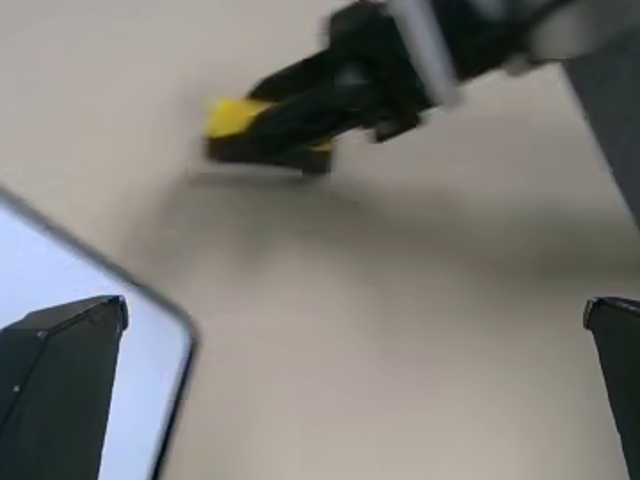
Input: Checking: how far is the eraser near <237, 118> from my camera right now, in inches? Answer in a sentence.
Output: Along the camera's viewing axis, the eraser near <237, 118> is 14.1 inches out.
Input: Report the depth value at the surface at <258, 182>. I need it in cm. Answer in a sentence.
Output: Measured from the camera, the surface at <258, 182> is 39.5 centimetres away.
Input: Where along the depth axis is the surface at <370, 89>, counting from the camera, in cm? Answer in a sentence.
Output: The range from the camera to the surface at <370, 89> is 32.1 centimetres.
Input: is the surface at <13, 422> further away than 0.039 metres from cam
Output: yes
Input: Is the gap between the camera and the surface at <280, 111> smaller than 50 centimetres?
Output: yes
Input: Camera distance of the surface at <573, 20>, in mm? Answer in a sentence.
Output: The range from the camera to the surface at <573, 20> is 307 millimetres.
